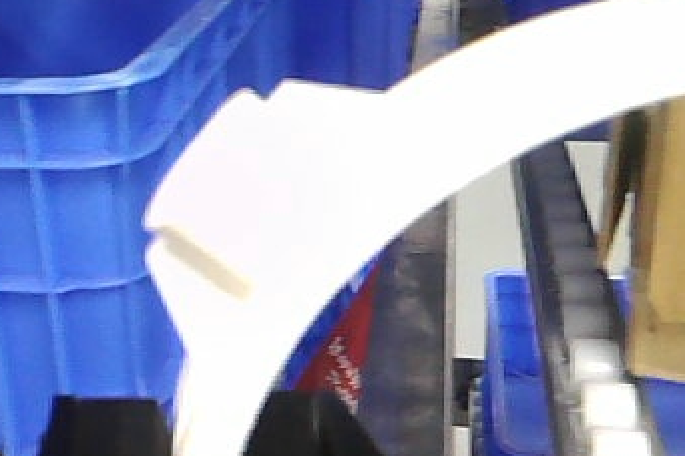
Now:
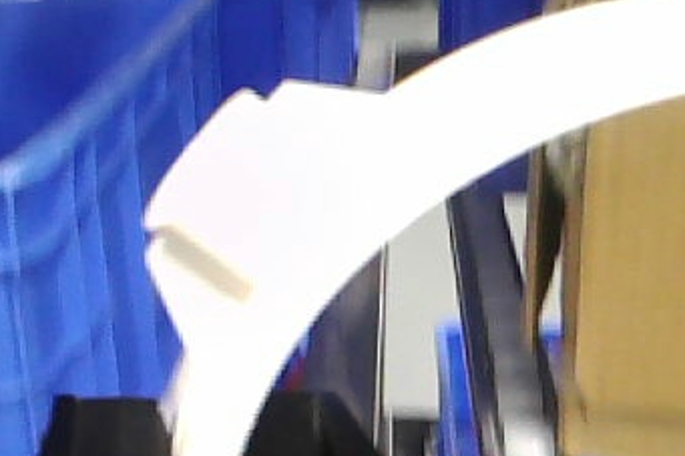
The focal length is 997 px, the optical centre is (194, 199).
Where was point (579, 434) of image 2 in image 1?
[646, 350]
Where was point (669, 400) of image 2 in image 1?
out of view
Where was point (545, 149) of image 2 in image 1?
hidden
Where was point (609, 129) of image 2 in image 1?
out of view
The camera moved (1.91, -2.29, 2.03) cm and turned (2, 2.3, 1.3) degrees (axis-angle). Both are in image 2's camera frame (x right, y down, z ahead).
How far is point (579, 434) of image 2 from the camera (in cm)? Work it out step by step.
In image 1: (646, 350)
Lens distortion: small
Corrected for the turn = (646, 350) rotated by (-2, -2.3, -1.3) degrees = (605, 373)
Shift in y = 373 - 434 = -61 px
Pixels from centre = 373 - 199 = 174 px
Depth = (focal length * move down - pixels from centre * move ahead) / shift = (997 * (-2.29) - 174 * 2.03) / (-61) = (-2283.13 - 353.22) / (-61) = -2636.35 / (-61) = 43.2 cm
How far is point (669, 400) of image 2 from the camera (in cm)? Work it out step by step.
In image 1: out of view, so can't triangulate
Depth by eye: about 40.6 cm
